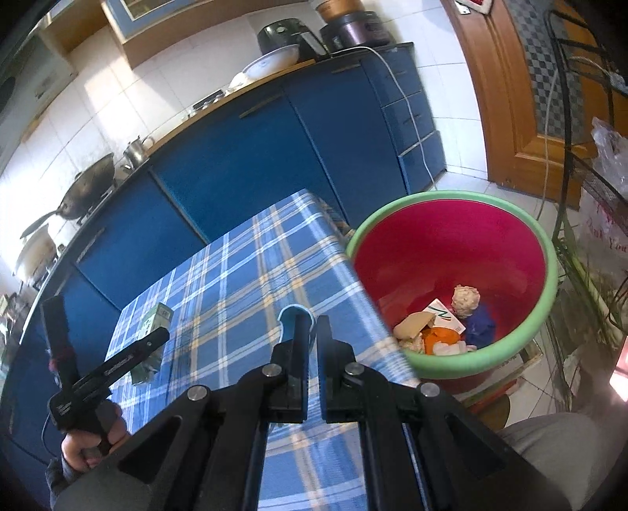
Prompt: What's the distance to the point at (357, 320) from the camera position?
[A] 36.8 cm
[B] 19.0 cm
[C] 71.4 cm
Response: B

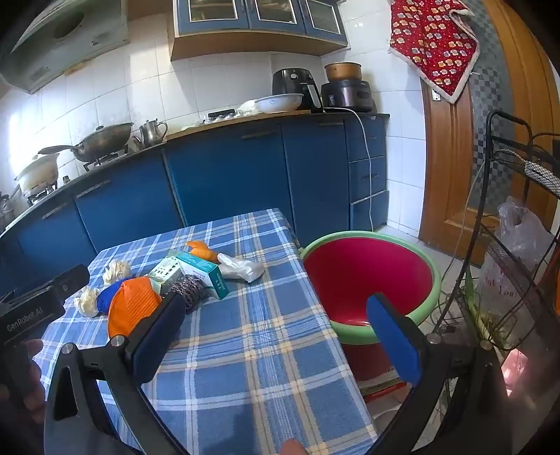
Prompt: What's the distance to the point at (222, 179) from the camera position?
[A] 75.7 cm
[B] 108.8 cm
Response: A

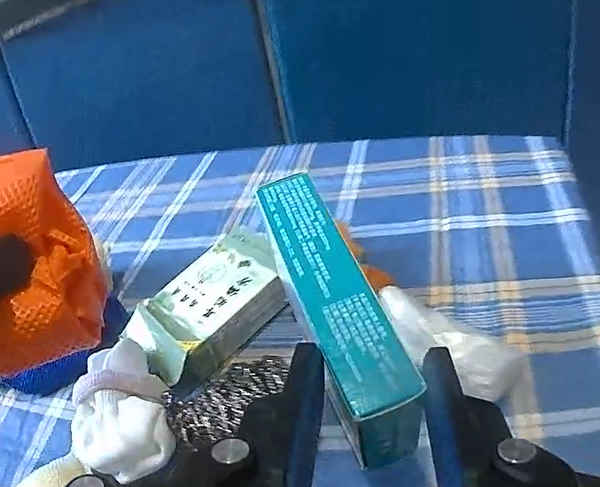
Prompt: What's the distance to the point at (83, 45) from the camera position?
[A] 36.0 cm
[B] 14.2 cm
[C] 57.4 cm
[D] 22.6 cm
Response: C

